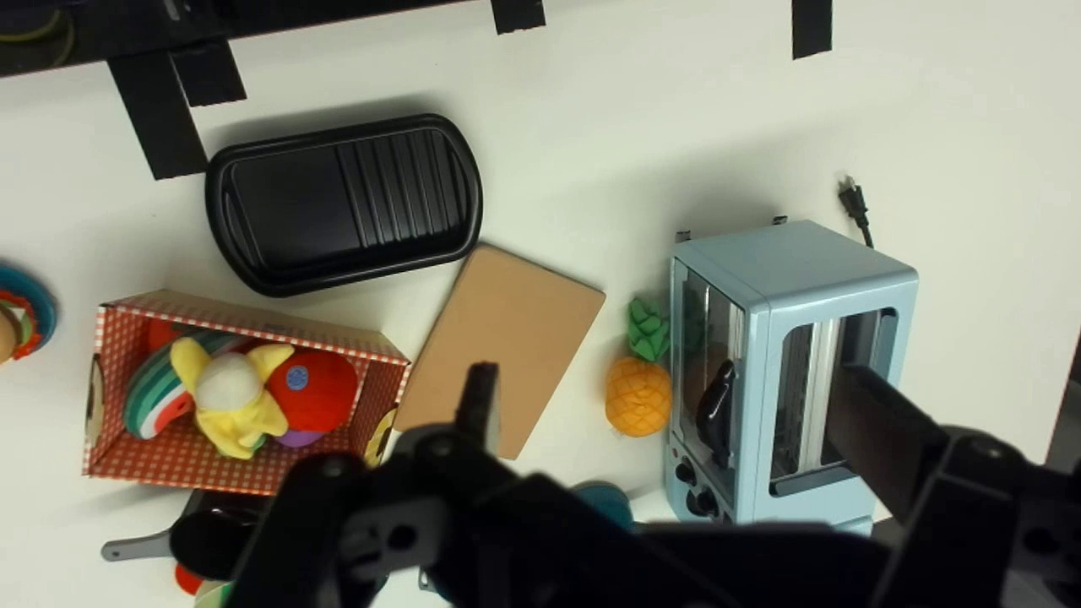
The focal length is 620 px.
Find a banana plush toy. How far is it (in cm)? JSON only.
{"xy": [238, 412], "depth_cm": 54.5}
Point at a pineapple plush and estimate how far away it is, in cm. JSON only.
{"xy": [639, 382], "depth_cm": 73.7}
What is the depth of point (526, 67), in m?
0.627
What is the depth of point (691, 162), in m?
0.719
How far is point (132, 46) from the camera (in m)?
0.533
